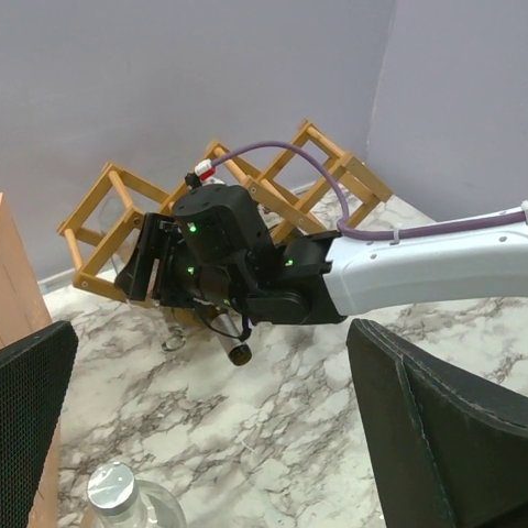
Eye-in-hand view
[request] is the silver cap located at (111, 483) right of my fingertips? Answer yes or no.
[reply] No.
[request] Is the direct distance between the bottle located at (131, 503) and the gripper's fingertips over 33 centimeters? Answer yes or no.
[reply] No.
